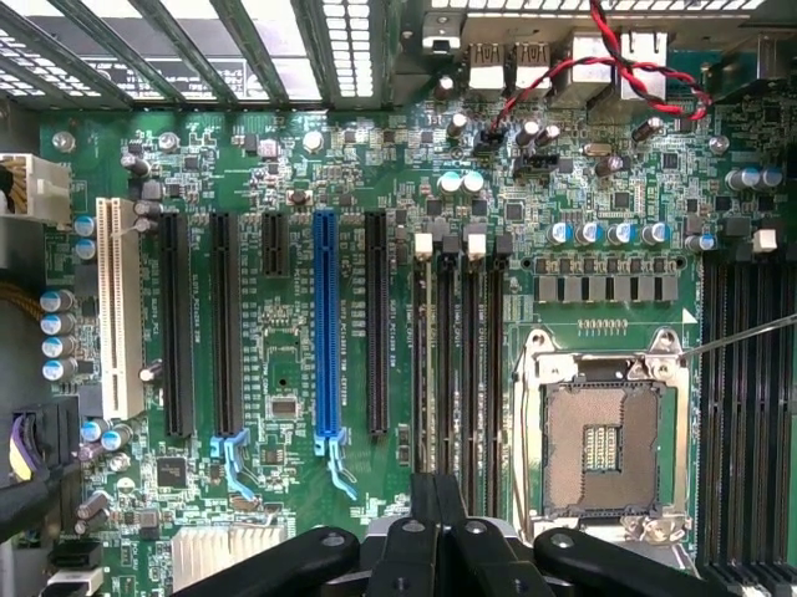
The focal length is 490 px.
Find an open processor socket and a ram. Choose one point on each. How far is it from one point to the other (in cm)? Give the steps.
Open processor socket: at (598, 435), depth ≈ 21.1 cm
Ram: at (445, 374), depth ≈ 20.8 cm
Difference in the image plane ≈ 7.2 cm
Depth difference = 21.1 - 20.8 = 0.3 cm
Total distance = sqrt(difference in the image plane^2 + depth difference^2) = sqrt(7.2^2 + 0.3^2) = 7.2 cm
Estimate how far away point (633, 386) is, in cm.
21.1
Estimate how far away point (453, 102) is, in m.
0.204
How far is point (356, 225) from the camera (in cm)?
20.6
